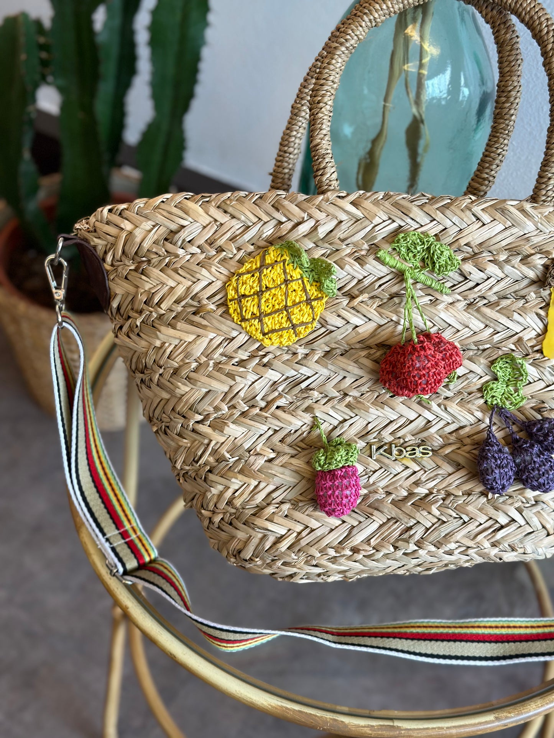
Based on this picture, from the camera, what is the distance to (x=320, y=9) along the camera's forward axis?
3.10 ft

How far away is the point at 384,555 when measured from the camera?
49 centimetres

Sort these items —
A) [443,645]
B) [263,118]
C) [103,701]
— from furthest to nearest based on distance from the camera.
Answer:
[263,118] > [103,701] > [443,645]

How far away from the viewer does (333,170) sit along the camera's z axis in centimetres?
50

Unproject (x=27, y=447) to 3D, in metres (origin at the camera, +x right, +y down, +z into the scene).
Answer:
(-0.52, 0.17, 1.27)

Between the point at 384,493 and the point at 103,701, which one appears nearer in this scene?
the point at 384,493

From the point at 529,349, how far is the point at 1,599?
0.98 metres

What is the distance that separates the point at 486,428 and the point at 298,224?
0.22m

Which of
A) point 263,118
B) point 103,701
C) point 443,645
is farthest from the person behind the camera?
point 263,118

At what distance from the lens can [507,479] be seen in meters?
0.47

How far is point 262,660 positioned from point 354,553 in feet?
1.99

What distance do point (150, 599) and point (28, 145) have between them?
810 millimetres

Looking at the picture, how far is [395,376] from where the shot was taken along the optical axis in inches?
18.1

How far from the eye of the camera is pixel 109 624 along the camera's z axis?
1.04 m

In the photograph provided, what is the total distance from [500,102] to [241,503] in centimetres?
41

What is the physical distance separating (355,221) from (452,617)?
2.69ft

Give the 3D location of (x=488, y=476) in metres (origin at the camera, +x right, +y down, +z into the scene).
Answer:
(0.16, 0.08, 0.47)

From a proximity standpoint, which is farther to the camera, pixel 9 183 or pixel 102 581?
pixel 9 183

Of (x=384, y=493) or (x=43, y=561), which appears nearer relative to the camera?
(x=384, y=493)

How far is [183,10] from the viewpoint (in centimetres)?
89

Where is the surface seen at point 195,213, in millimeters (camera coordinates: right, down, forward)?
(-61, -118, 459)

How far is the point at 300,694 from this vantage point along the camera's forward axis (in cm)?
96

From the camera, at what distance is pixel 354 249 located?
47 centimetres
